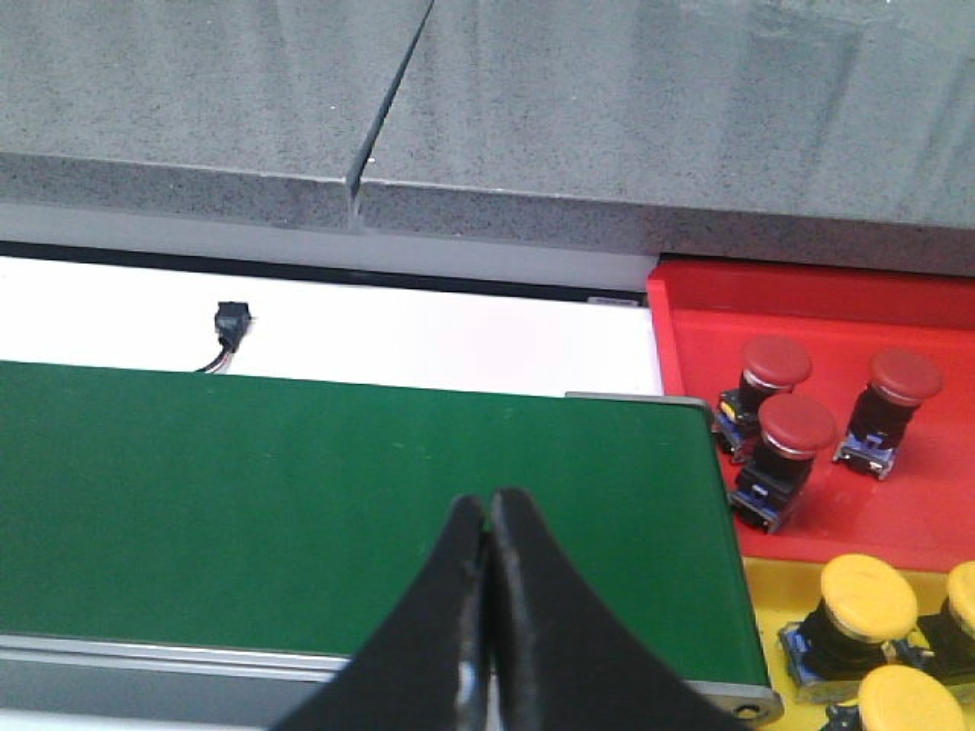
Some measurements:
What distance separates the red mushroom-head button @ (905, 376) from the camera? About 41.5 cm.
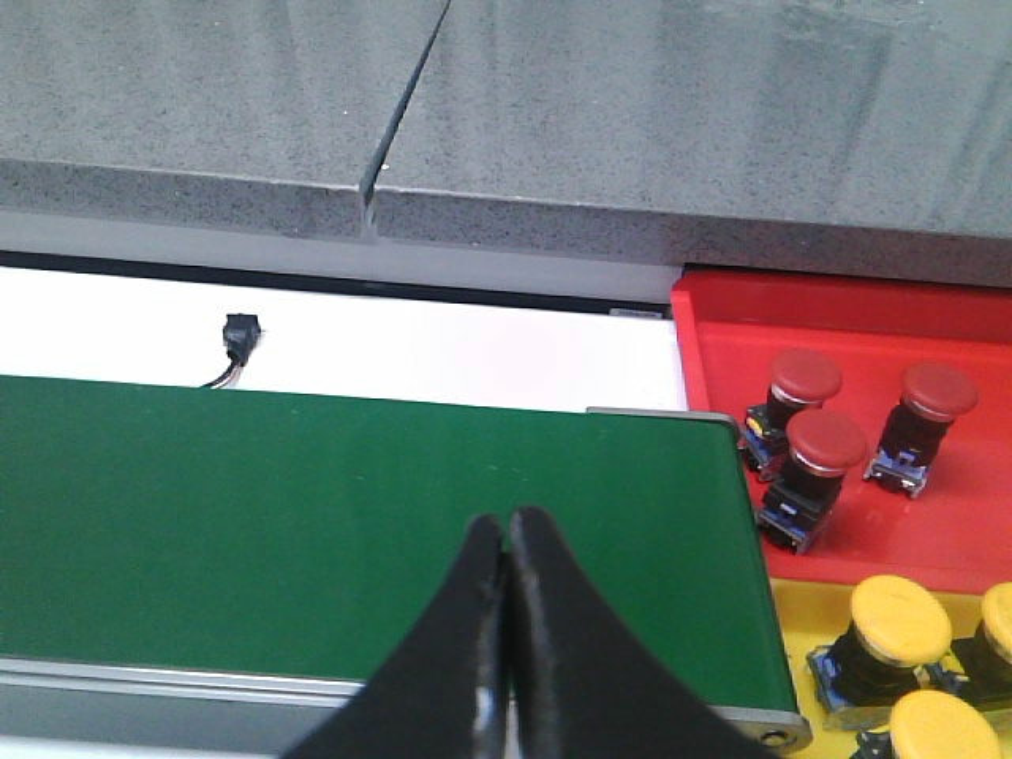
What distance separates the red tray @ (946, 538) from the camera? About 43.3 cm.
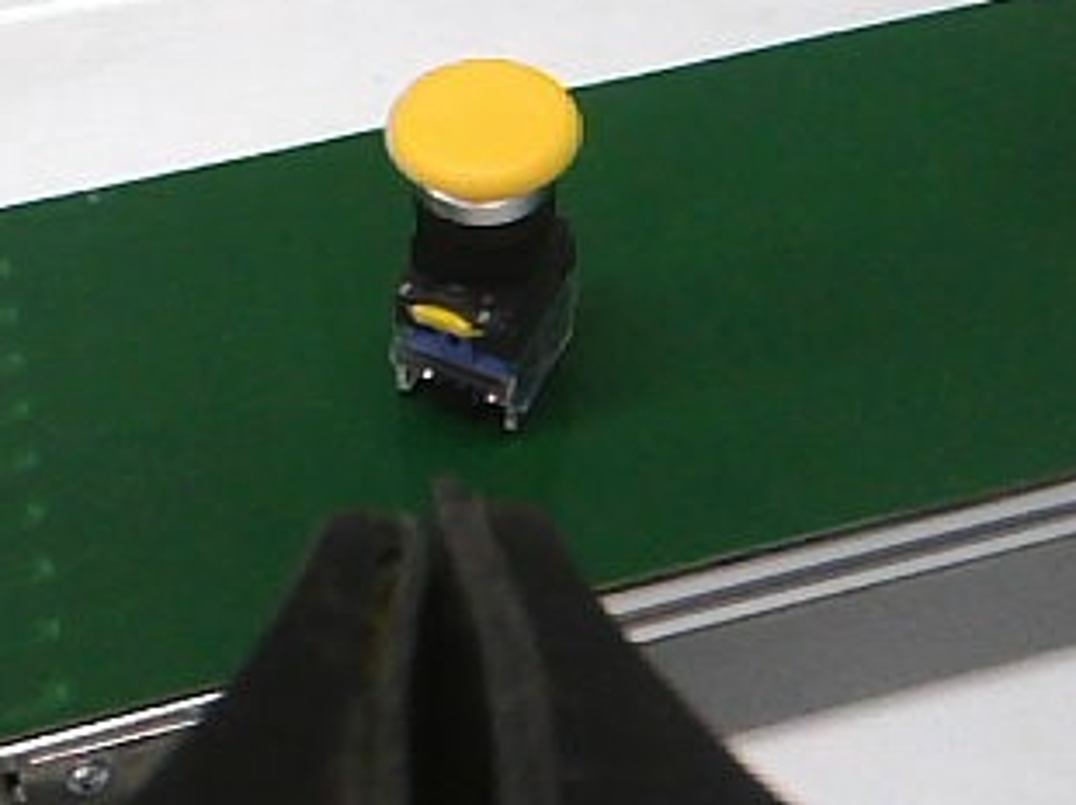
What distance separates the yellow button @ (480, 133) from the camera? About 30.9 cm.
